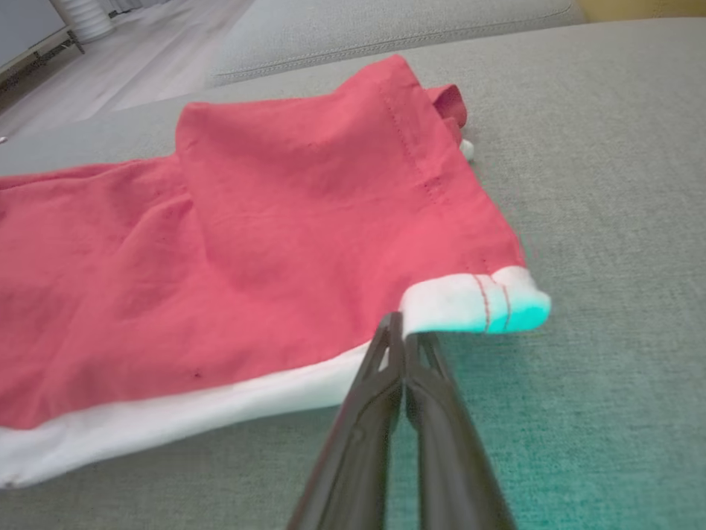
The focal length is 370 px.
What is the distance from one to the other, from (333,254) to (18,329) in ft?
0.422

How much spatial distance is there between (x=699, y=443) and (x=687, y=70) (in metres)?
0.246

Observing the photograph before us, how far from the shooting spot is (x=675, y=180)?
15.1 cm

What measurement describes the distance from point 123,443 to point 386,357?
9.5 centimetres

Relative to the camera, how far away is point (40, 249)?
17.7cm

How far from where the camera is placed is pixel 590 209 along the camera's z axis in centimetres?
15.1

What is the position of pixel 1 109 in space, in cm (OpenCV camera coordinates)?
(-188.2, -83.5, 217.9)

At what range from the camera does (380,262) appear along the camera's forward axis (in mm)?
133

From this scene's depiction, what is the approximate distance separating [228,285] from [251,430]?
0.178ft

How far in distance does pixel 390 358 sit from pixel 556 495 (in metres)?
0.065

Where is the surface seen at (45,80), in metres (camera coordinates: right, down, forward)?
(-1.814, -1.090, 2.403)

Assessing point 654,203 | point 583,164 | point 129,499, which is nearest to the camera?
point 129,499

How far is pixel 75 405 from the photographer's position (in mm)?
131

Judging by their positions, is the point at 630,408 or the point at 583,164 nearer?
the point at 630,408

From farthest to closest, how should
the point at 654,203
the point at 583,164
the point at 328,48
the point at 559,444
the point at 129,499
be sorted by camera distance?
the point at 328,48
the point at 583,164
the point at 654,203
the point at 129,499
the point at 559,444

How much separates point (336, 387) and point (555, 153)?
15.9 centimetres

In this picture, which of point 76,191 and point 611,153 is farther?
point 76,191

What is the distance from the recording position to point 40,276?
0.166m

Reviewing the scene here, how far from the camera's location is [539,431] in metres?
0.104

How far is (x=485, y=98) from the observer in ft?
0.758

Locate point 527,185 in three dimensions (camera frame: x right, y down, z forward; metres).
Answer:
(0.083, -0.038, 0.168)

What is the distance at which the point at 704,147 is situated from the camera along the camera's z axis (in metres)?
0.161

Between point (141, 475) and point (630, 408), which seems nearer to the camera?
point (630, 408)
